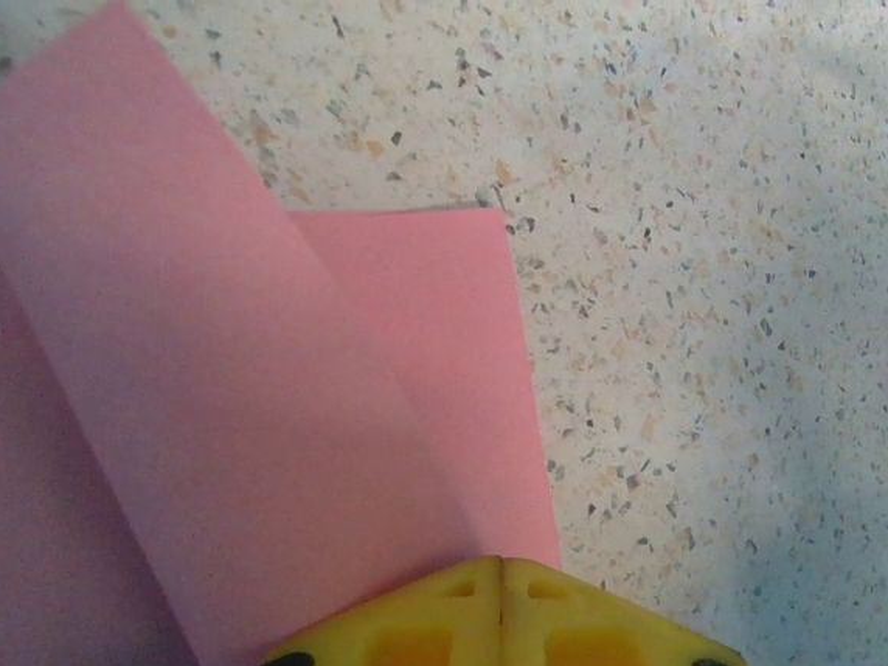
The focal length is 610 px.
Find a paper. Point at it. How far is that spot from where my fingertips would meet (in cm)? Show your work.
Where the fingertips would meet: at (500, 593), depth ≈ 9.3 cm
Paper: at (283, 426), depth ≈ 7.7 cm
Ahead = object depth − fingertip depth = 7.7 − 9.3 = -1.6 cm
Right of the fingertips ≈ -2.8 cm
Down from the fingertips ≈ -2.7 cm
Straight-line distance = √(ahead² + right² + down²) = √((-1.6)² + (-2.8)² + (-2.7)²) = 4.2 cm
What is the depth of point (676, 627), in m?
0.070
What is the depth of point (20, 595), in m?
0.063
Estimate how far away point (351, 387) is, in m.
0.083
